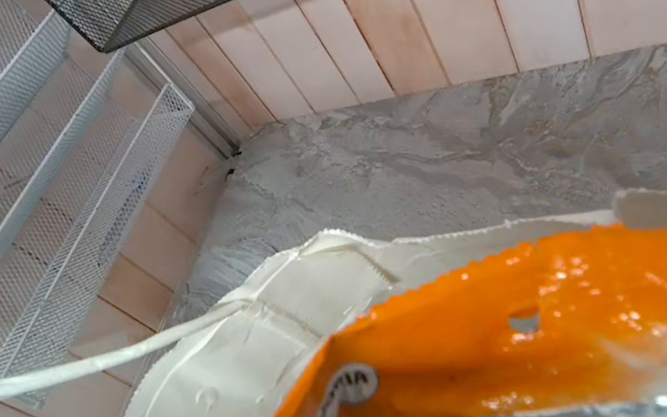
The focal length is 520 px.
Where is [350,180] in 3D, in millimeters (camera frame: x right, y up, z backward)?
(16, 32, -603)

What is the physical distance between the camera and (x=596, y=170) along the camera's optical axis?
17.59 inches

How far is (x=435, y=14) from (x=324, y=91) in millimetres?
184

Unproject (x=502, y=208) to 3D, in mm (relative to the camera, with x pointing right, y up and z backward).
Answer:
(148, 2, -475)

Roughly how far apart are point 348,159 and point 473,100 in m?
0.155

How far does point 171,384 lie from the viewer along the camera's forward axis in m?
0.183

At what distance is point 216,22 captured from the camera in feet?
2.070

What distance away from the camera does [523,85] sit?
21.27 inches

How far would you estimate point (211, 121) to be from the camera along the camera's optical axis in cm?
72.6

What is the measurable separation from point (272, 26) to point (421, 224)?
0.287 m

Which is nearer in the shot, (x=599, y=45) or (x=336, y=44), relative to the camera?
(x=599, y=45)

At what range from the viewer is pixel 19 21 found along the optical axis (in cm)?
51.6

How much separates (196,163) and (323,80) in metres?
0.205

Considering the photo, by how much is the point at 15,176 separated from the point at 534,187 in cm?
50.5

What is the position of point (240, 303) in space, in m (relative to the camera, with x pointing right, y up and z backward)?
(-0.035, -0.032, -0.193)

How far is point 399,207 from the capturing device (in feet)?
1.768

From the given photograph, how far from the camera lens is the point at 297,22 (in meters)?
0.593

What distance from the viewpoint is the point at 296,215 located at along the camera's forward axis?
61.9 centimetres

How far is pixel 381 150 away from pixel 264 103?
210mm
